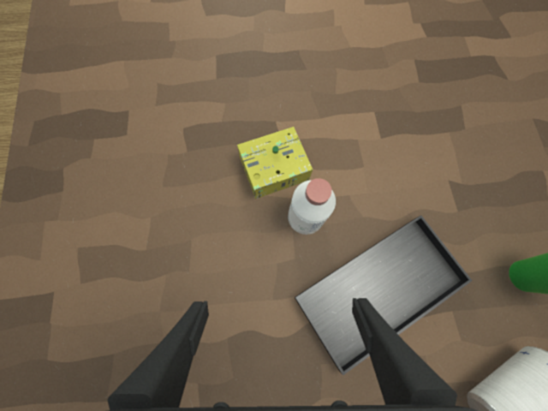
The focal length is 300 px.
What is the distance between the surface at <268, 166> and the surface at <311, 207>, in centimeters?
About 11.5 cm.
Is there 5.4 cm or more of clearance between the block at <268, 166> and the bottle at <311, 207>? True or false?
False.
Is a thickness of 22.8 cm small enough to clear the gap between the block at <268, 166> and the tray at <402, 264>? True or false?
False.
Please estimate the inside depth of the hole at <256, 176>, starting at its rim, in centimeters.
About 0.4 cm.
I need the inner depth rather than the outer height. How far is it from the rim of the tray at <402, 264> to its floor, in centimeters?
About 1.9 cm.
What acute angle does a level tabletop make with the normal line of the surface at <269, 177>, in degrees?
About 90 deg.
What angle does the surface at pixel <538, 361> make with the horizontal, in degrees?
About 60 deg.
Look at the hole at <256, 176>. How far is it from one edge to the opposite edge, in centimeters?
About 1.0 cm.
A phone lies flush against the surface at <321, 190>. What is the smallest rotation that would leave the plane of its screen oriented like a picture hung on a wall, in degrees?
About 90 deg.
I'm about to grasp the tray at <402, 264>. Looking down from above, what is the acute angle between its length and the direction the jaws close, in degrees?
About 31 deg.
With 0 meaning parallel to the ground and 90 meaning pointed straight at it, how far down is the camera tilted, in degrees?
About 73 deg.
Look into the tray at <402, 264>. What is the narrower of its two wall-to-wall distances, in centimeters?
About 10.7 cm.
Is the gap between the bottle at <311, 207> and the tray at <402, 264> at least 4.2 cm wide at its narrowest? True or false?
True.
